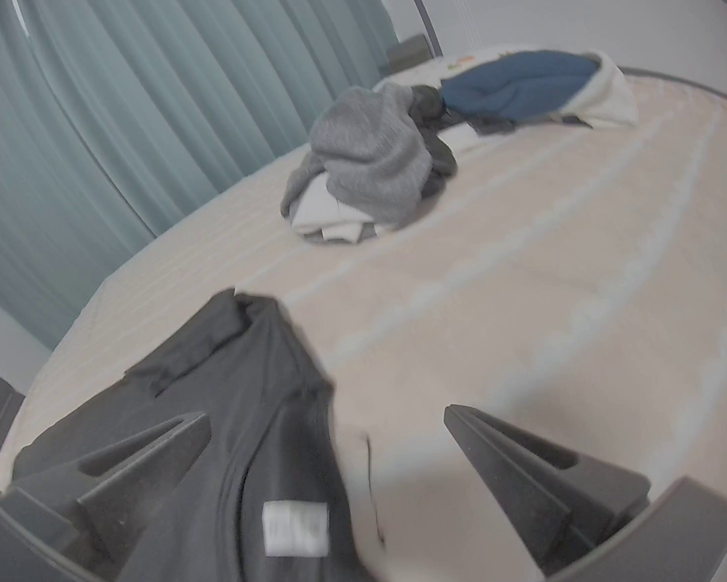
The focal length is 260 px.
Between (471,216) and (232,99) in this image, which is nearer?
(471,216)

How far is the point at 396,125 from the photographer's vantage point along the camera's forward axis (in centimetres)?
21.3

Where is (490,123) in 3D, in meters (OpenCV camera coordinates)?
(0.191, -0.236, 0.316)

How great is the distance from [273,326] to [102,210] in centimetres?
166.9

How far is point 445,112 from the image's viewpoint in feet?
1.05

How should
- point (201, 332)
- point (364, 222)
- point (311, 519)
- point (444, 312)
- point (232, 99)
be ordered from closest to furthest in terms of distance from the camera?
point (311, 519) → point (444, 312) → point (201, 332) → point (364, 222) → point (232, 99)

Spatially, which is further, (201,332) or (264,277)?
(264,277)

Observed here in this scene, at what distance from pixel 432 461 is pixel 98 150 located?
5.696ft

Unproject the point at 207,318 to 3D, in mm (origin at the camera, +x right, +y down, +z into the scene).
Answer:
(-143, 27, 210)

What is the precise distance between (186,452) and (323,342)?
0.11 m

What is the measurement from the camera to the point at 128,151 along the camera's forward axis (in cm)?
86.8

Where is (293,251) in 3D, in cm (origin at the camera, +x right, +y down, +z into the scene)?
(-7.8, -4.5, 28.2)

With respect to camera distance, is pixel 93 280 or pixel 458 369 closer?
pixel 458 369

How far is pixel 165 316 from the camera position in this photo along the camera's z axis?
0.976ft

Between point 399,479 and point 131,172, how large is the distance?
1631 millimetres

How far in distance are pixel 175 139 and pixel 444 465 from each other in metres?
1.53

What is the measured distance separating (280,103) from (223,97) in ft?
0.95

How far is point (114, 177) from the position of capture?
2.939ft

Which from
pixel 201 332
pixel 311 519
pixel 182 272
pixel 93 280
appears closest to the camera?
pixel 311 519

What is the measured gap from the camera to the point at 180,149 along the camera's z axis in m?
0.99

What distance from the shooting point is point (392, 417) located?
0.12 metres

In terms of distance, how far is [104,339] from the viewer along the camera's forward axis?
347 millimetres

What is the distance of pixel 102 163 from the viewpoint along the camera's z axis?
2.706 feet
